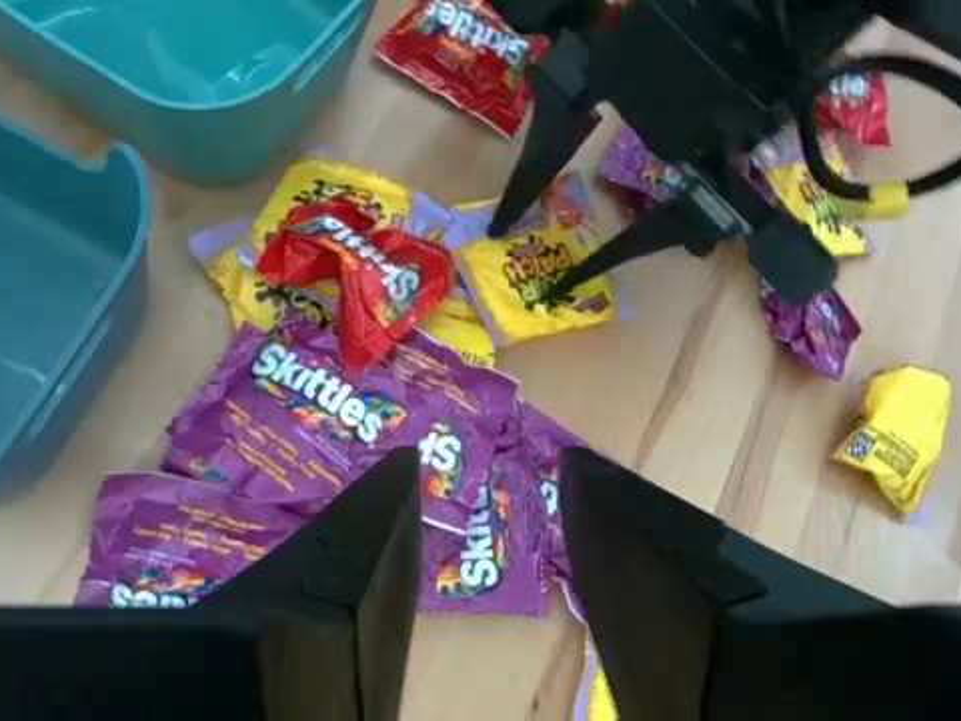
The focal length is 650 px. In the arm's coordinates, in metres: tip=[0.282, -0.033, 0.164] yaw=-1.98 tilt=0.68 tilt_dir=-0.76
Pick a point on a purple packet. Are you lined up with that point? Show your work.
Purple packet: pixel (817, 327)
Spot straight below the gripper: (351, 526)
Error right in the image: about 0.234 m
Error up in the image: about 0.099 m
Image right, in the arm's axes = (cos(yaw), sin(yaw)) = (cos(-1.98), sin(-1.98)) = (-0.398, -0.917)
Image up, in the arm's axes = (-sin(yaw), cos(yaw)) = (0.917, -0.398)
Move = error right * image right + error up * image up = 0.234 * (-0.398, -0.917) + 0.099 * (0.917, -0.398) = (-0.002, -0.254) m
Target = tip + move = (0.282, -0.033) + (-0.002, -0.254) = (0.280, -0.287) m
Distance to move = sqrt((-0.002)^2 + (-0.254)^2) = 0.254 m
Lined up (within 0.02 m)? 0.254 >= 0.02, so no
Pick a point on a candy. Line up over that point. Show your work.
Candy: pixel (893, 443)
Spot straight below the gripper: (351, 526)
Error right in the image: about 0.259 m
Error up in the image: about 0.038 m
Image right, in the arm's axes = (cos(yaw), sin(yaw)) = (cos(-1.98), sin(-1.98)) = (-0.398, -0.917)
Image up, in the arm's axes = (-sin(yaw), cos(yaw)) = (0.917, -0.398)
Move = error right * image right + error up * image up = 0.259 * (-0.398, -0.917) + 0.038 * (0.917, -0.398) = (-0.068, -0.253) m
Target = tip + move = (0.282, -0.033) + (-0.068, -0.253) = (0.214, -0.286) m
Distance to move = sqrt((-0.068)^2 + (-0.253)^2) = 0.262 m
Lined up before the move (within 0.02 m)? 0.262 >= 0.02, so no
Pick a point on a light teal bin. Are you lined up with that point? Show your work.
Light teal bin: pixel (209, 77)
Spot straight below the gripper: (351, 526)
Error right in the image: about -0.074 m
Error up in the image: about 0.201 m
Image right, in the arm's axes = (cos(yaw), sin(yaw)) = (cos(-1.98), sin(-1.98)) = (-0.398, -0.917)
Image up, in the arm's axes = (-sin(yaw), cos(yaw)) = (0.917, -0.398)
Move = error right * image right + error up * image up = -0.074 * (-0.398, -0.917) + 0.201 * (0.917, -0.398) = (0.214, -0.012) m
Target = tip + move = (0.282, -0.033) + (0.214, -0.012) = (0.496, -0.045) m
Distance to move = sqrt(0.214^2 + (-0.012)^2) = 0.214 m
Lined up (within 0.02 m)? 0.214 >= 0.02, so no
